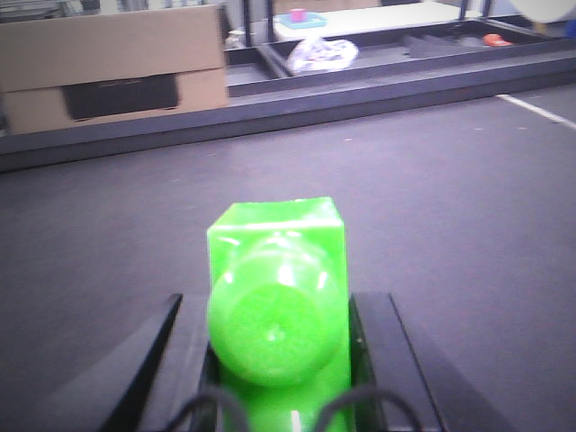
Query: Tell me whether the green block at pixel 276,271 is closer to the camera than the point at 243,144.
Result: yes
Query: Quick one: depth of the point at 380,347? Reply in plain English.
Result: Around 9.3 cm.
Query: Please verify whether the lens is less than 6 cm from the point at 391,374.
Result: no
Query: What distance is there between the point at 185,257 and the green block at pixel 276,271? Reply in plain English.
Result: It comes to 61.5 cm.
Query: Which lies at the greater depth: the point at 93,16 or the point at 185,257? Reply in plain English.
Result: That would be the point at 93,16.
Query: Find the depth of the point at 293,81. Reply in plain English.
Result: It's roughly 128.3 cm from the lens.
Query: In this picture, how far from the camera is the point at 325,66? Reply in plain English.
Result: Around 173.6 cm.
